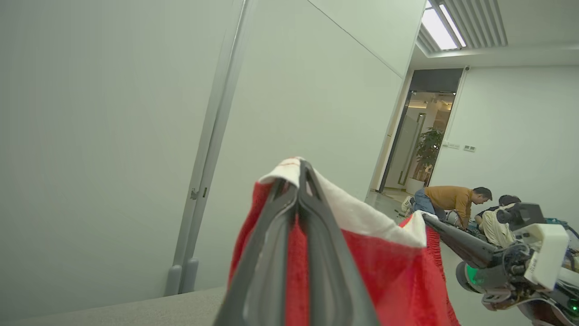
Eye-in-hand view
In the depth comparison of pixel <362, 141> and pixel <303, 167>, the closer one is pixel <303, 167>.
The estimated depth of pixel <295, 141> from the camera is 86 centimeters.
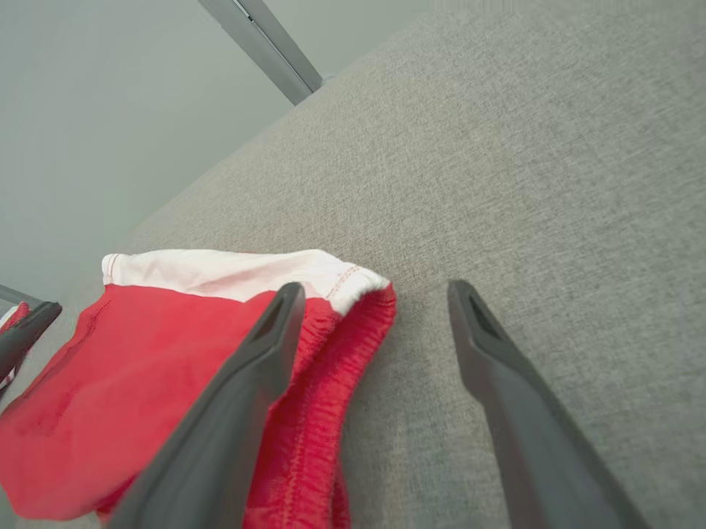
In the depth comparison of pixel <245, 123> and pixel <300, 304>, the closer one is pixel <300, 304>.
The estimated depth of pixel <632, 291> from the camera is 10 centimeters.
